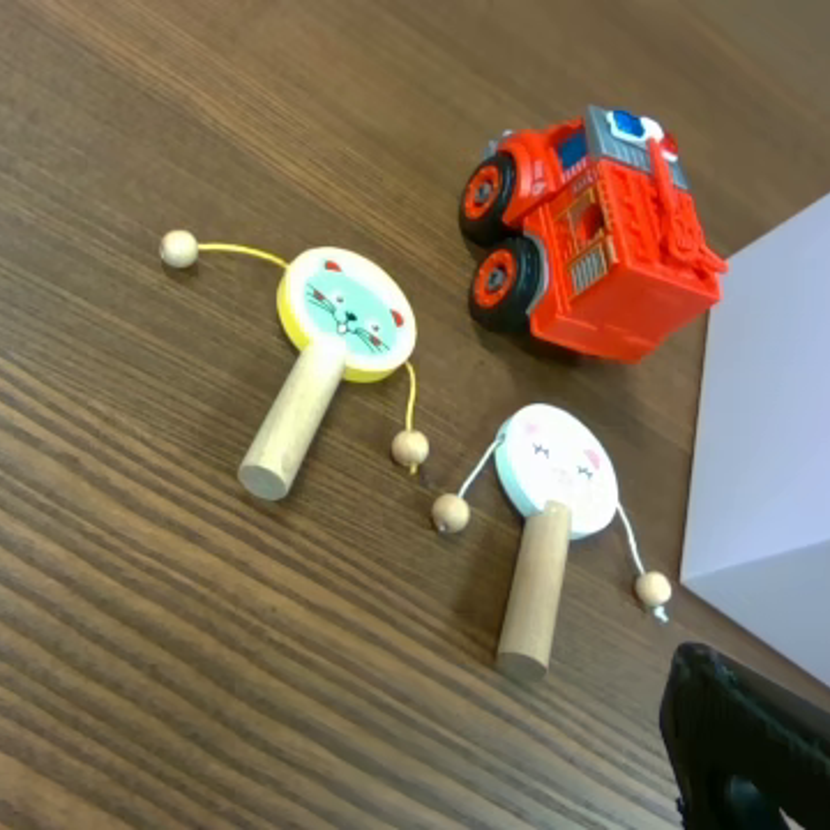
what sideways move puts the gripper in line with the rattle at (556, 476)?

Right by 8.6 cm.

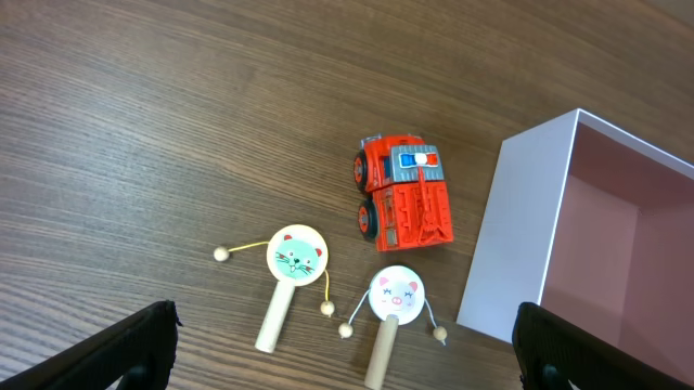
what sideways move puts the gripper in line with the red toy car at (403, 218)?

Right by 4.1 cm.

